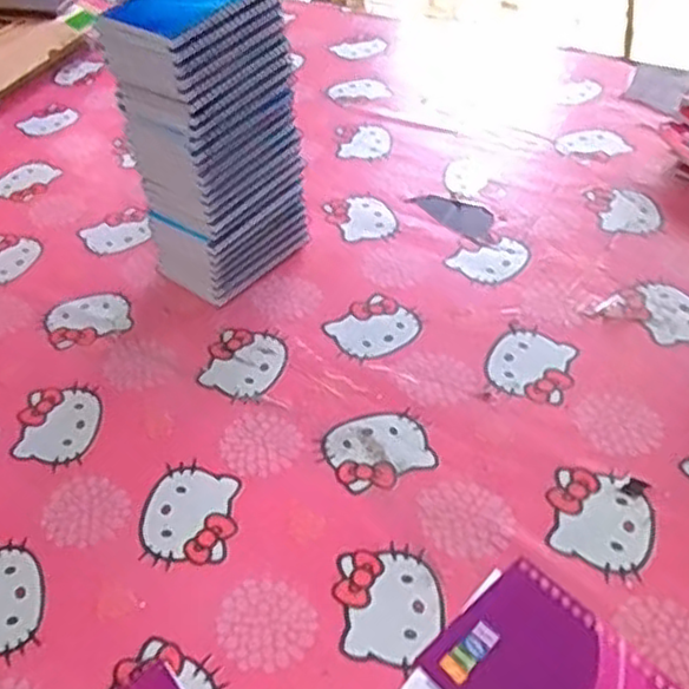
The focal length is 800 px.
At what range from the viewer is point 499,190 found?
89.8 centimetres

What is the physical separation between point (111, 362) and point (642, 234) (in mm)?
543

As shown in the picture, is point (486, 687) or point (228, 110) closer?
point (486, 687)

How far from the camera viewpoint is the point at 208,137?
65.4 cm

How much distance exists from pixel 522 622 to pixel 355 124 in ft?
2.438

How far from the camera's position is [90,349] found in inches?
29.45

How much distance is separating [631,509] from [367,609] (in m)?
0.207

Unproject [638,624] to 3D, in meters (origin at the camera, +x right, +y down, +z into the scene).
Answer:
(0.189, 0.179, 0.541)

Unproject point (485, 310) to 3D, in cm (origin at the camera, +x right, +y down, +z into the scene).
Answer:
(13.2, -3.2, 76.1)

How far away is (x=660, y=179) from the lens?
901 mm

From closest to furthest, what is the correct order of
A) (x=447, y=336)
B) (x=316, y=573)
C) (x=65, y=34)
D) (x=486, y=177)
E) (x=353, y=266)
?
1. (x=316, y=573)
2. (x=447, y=336)
3. (x=353, y=266)
4. (x=486, y=177)
5. (x=65, y=34)

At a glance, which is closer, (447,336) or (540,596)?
(540,596)

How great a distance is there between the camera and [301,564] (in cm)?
58.2

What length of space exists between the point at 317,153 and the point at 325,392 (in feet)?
1.241

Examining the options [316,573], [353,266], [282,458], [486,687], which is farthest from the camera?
[353,266]

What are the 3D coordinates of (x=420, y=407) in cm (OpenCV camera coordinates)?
(6.3, 5.2, 68.4)

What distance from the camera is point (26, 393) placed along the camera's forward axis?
2.337ft

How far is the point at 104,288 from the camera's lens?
2.656 feet

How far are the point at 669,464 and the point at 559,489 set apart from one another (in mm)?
88

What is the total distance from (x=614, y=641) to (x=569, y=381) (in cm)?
32.8

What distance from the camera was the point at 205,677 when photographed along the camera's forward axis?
0.531 m

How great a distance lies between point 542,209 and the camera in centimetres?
87.2

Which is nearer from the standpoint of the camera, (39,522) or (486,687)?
(486,687)
